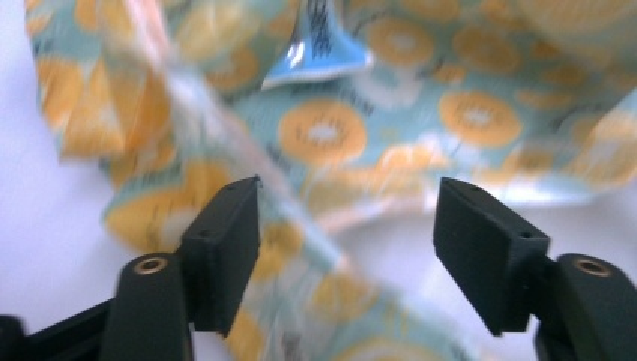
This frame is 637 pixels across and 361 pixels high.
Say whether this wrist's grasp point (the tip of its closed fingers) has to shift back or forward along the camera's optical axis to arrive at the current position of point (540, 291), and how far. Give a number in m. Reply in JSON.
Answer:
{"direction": "back", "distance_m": 0.052}

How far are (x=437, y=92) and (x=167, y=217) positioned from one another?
167mm

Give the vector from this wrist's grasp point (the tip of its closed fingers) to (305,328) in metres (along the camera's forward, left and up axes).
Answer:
(-0.016, 0.013, -0.037)

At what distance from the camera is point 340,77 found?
7.85 inches

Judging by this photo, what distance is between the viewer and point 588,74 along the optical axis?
22.1 centimetres

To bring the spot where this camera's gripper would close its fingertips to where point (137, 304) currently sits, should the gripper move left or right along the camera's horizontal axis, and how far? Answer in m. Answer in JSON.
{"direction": "left", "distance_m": 0.040}

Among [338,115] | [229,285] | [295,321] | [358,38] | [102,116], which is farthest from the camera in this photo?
[358,38]

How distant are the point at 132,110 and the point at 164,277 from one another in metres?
0.116

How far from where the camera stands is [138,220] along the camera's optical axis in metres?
0.125

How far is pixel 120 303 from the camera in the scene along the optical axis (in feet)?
0.177

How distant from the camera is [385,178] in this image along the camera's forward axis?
16.6 centimetres

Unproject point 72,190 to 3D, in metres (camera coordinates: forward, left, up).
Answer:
(0.152, 0.115, -0.004)

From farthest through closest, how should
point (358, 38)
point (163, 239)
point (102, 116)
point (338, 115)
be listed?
point (358, 38) → point (338, 115) → point (102, 116) → point (163, 239)

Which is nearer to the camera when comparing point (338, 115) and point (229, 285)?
point (229, 285)

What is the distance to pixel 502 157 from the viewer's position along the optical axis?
181 mm

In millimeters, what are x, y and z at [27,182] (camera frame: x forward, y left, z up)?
(152, 137, -1)

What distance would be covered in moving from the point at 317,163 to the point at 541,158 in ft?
0.412

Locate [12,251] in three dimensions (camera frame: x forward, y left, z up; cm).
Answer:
(13.7, 12.9, -3.0)

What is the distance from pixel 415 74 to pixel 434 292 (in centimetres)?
13.4

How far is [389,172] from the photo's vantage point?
6.60 inches

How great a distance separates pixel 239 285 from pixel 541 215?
0.159 meters

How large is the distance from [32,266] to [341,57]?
0.175m

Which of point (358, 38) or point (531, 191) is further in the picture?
point (358, 38)

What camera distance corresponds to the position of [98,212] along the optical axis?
0.148m

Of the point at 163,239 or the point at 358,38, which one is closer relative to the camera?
the point at 163,239

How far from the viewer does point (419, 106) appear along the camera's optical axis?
0.194 m

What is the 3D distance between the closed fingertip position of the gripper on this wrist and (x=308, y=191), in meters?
0.045
